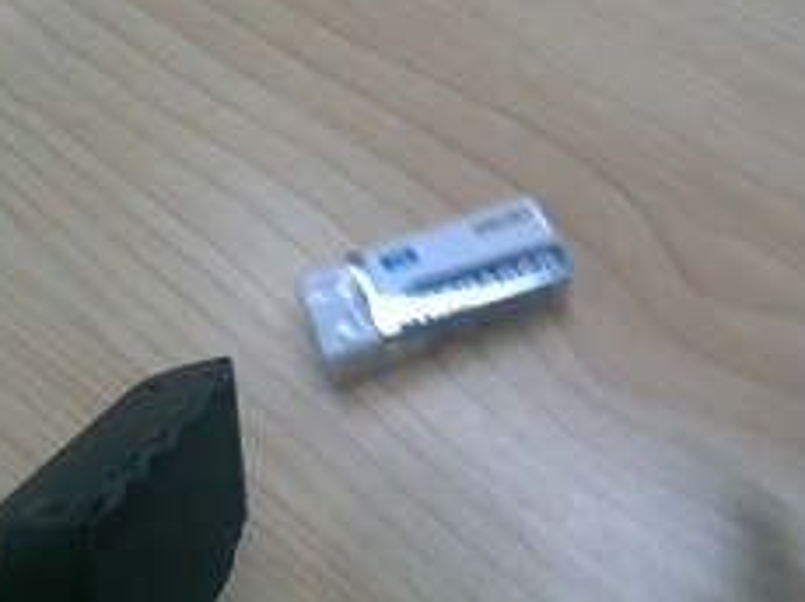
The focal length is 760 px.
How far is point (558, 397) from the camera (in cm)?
12.8
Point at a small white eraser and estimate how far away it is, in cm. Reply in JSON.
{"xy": [442, 278], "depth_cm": 12.6}
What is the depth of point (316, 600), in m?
0.11
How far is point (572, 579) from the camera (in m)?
0.11
